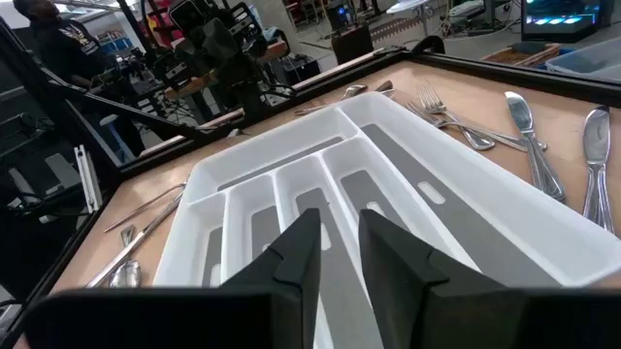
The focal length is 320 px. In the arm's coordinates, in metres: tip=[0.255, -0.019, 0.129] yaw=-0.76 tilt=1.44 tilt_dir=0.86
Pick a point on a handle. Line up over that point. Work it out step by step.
Handle: pixel (550, 185)
Going straight down, the gripper lands: below the image
Error right in the image ≈ 0.164 m
Error up in the image ≈ 0.146 m
Image right, in the arm's axes = (cos(yaw), sin(yaw)) = (cos(-0.76), sin(-0.76)) = (0.725, -0.689)
Image up, in the arm's axes = (-sin(yaw), cos(yaw)) = (0.689, 0.725)
Move = error right × image right + error up × image up = 0.164 × (0.725, -0.689) + 0.146 × (0.689, 0.725) = (0.219, -0.007) m
Goal = tip + move = (0.255, -0.019) + (0.219, -0.007) = (0.474, -0.026) m
Distance to move = √(0.219² + (-0.007)²) = 0.219 m
Lined up before the move (within 0.02 m)? 0.219 ≥ 0.02, so no
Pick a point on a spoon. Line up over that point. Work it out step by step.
Spoon: pixel (126, 277)
Going straight down, the gripper lands: below the image
Error right in the image ≈ -0.279 m
Error up in the image ≈ 0.173 m
Image right, in the arm's axes = (cos(yaw), sin(yaw)) = (cos(-0.76), sin(-0.76)) = (0.725, -0.689)
Image up, in the arm's axes = (-sin(yaw), cos(yaw)) = (0.689, 0.725)
Move = error right × image right + error up × image up = -0.279 × (0.725, -0.689) + 0.173 × (0.689, 0.725) = (-0.083, 0.318) m
Goal = tip + move = (0.255, -0.019) + (-0.083, 0.318) = (0.172, 0.299) m
Distance to move = √((-0.083)² + 0.318²) = 0.329 m
Lined up before the move (within 0.02 m)? 0.329 ≥ 0.02, so no
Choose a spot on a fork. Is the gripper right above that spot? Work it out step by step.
Fork: pixel (432, 103)
Going straight down, the gripper lands: below the image
Error right in the image ≈ 0.144 m
Error up in the image ≈ 0.385 m
Image right, in the arm's axes = (cos(yaw), sin(yaw)) = (cos(-0.76), sin(-0.76)) = (0.725, -0.689)
Image up, in the arm's axes = (-sin(yaw), cos(yaw)) = (0.689, 0.725)
Move = error right × image right + error up × image up = 0.144 × (0.725, -0.689) + 0.385 × (0.689, 0.725) = (0.370, 0.180) m
Goal = tip + move = (0.255, -0.019) + (0.370, 0.180) = (0.625, 0.161) m
Distance to move = √(0.370² + 0.180²) = 0.411 m
Lined up (within 0.02 m)? 0.411 ≥ 0.02, so no
